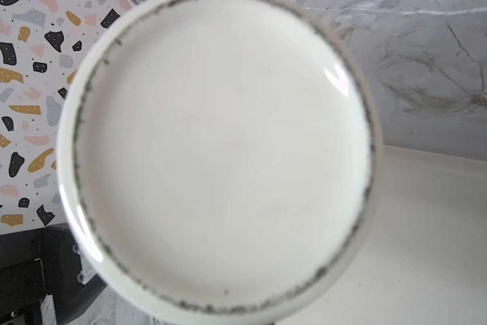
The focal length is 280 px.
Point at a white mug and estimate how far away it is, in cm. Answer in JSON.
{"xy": [219, 139], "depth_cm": 6.4}
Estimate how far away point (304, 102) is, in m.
0.064
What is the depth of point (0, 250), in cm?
17.7
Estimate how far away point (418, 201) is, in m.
0.234
